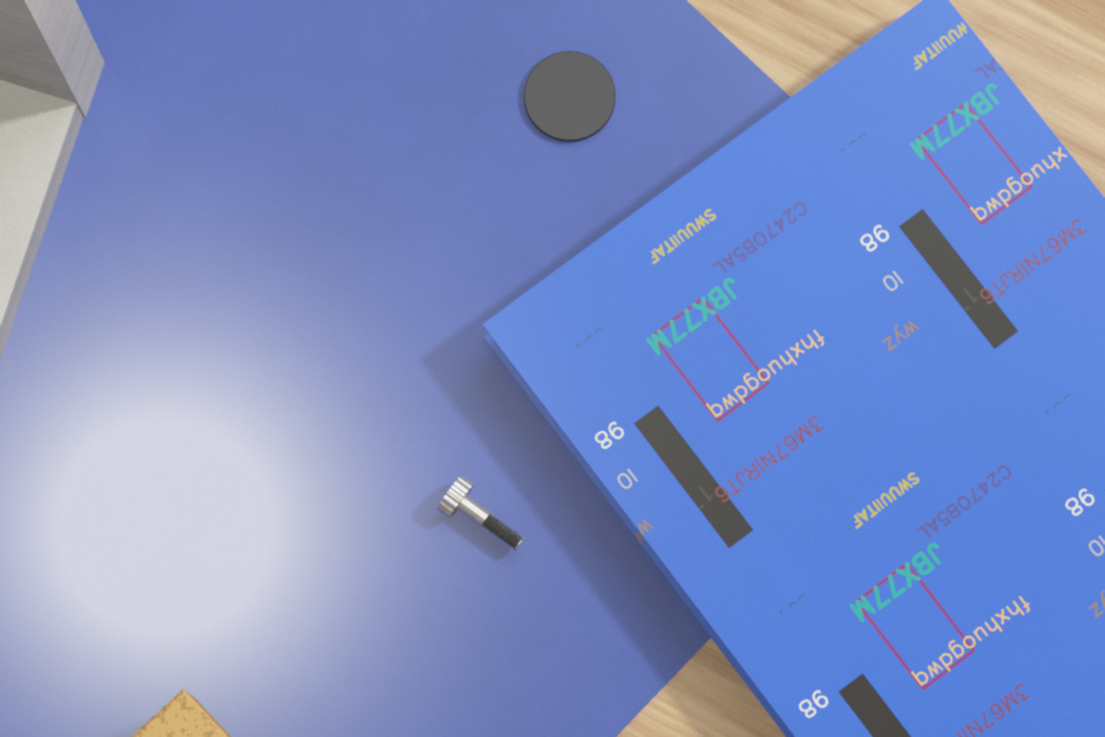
1. how far is it the bolt seen at <476, 512> to the coin seen at <569, 96>
100 mm
2. So how far away from us is the bolt seen at <476, 512> in this picture?
832 mm
3. What is the depth value of the coin seen at <569, 96>?
853 mm
4. Is the spot at pixel <1030, 269> more than 2000 mm from where the picture was taken? (yes/no)
No
5. Where along the depth axis is the spot at pixel <864, 320>, counting from the camera?
829 mm
6. Is the camera more than 600 mm away from the spot at pixel <921, 195>? (yes/no)
Yes
7. Can you tell if the spot at pixel <637, 226> is more than 1000 mm away from the camera? (yes/no)
No
8. For this image, is the spot at pixel <906, 348> less than 2000 mm away from the camera? (yes/no)
Yes
